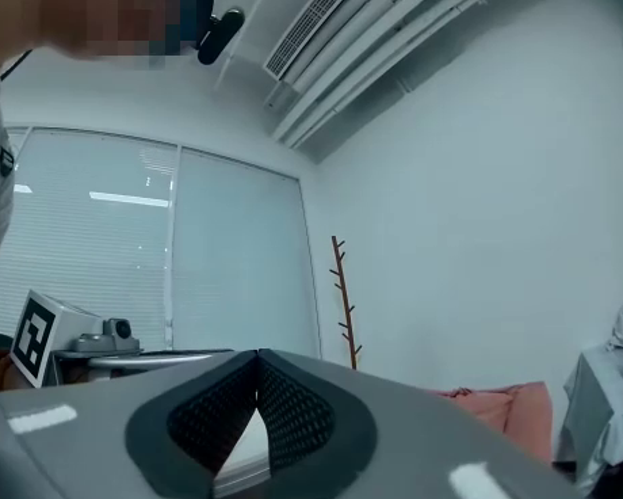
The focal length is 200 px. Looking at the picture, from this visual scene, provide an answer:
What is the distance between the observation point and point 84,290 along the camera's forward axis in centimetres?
64.0

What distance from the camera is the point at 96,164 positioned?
0.78m

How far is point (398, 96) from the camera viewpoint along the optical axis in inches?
58.88

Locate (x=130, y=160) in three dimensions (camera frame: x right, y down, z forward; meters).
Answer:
(-1.123, -0.597, 0.936)

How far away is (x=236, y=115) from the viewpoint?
63.93 inches

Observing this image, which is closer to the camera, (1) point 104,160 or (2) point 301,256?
(1) point 104,160

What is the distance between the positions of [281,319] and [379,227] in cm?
102.4

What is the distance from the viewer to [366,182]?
172.9cm

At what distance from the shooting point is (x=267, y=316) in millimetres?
1353

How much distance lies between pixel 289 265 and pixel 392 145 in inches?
49.51

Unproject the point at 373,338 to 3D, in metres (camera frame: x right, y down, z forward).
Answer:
(0.501, 0.684, 1.558)

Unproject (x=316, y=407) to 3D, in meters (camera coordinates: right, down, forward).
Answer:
(0.004, 0.059, 0.067)

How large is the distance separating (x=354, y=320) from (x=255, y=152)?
1666 millimetres

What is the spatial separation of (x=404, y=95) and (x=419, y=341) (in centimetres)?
184.4

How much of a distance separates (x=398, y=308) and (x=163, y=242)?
1.62 metres

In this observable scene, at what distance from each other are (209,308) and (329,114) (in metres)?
1.83

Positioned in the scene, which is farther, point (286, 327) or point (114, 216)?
point (286, 327)

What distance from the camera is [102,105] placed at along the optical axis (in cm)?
82.4

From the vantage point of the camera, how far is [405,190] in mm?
1481

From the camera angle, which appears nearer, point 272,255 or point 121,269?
point 121,269

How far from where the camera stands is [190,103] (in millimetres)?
1330
